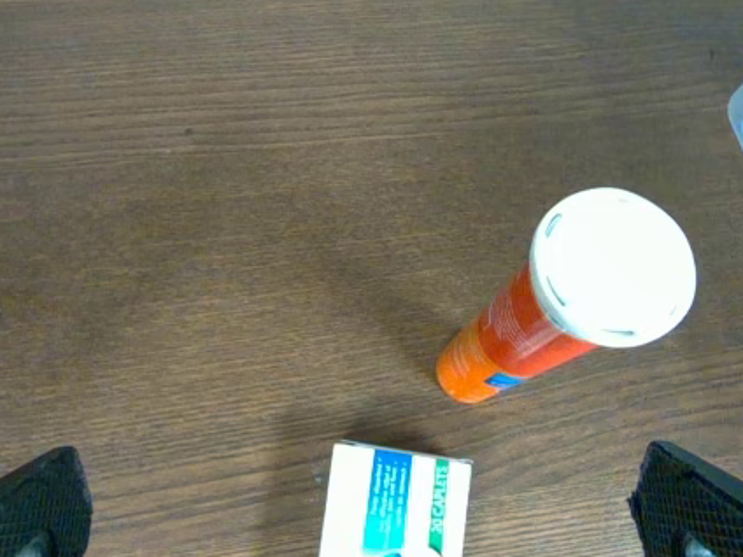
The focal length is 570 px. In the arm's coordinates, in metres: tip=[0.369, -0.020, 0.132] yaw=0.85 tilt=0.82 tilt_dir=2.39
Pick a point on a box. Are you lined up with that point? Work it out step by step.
Box: pixel (395, 517)
Going straight down, the gripper lands at: (353, 484)
Offset right in the picture ≈ 0.014 m
Offset up in the picture ≈ -0.010 m
Picture right, in the arm's axes = (cos(yaw), sin(yaw)) = (cos(0.85), sin(0.85)) = (0.660, 0.751)
Picture up, in the arm's axes = (-sin(yaw), cos(yaw)) = (-0.751, 0.660)
Move = offset right × picture right + offset up × picture up = 0.014 × (0.660, 0.751) + (-0.010) × (-0.751, 0.660) = (0.017, 0.004) m
Goal = tip + move = (0.369, -0.020) + (0.017, 0.004) = (0.386, -0.016) m
Length of the move = √(0.017² + 0.004²) = 0.017 m
Lined up (within 0.02 m)? 0.017 < 0.02, so yes
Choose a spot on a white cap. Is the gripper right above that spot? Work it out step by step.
White cap: pixel (614, 272)
Going straight down, the gripper lands at: (353, 484)
Offset right in the picture ≈ 0.052 m
Offset up in the picture ≈ 0.041 m
Picture right, in the arm's axes = (cos(yaw), sin(yaw)) = (cos(0.85), sin(0.85)) = (0.660, 0.751)
Picture up, in the arm's axes = (-sin(yaw), cos(yaw)) = (-0.751, 0.660)
Move = offset right × picture right + offset up × picture up = 0.052 × (0.660, 0.751) + 0.041 × (-0.751, 0.660) = (0.004, 0.066) m
Goal = tip + move = (0.369, -0.020) + (0.004, 0.066) = (0.373, 0.046) m
Length of the move = √(0.004² + 0.066²) = 0.066 m
Lined up (within 0.02 m)? 0.066 ≥ 0.02, so no
